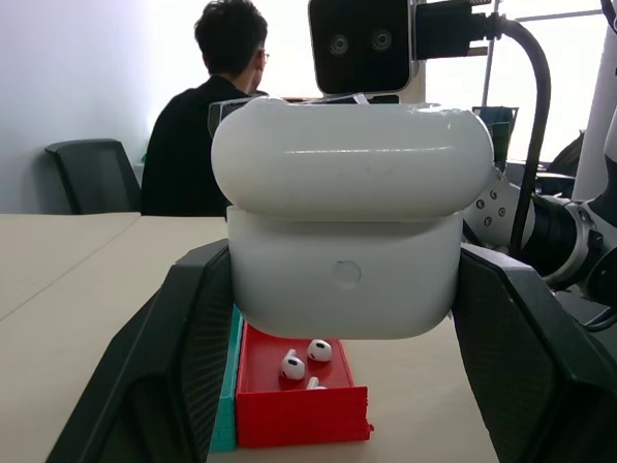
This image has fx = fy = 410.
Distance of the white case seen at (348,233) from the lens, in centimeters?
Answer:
8.2 cm.
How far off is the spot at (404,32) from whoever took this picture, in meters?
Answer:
0.161 m.
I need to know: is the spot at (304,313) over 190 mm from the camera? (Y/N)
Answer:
N.
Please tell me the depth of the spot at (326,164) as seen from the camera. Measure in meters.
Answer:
0.073 m.
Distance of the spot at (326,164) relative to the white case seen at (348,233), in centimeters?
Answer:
1.6 cm.
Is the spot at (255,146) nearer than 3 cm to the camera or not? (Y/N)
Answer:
N.
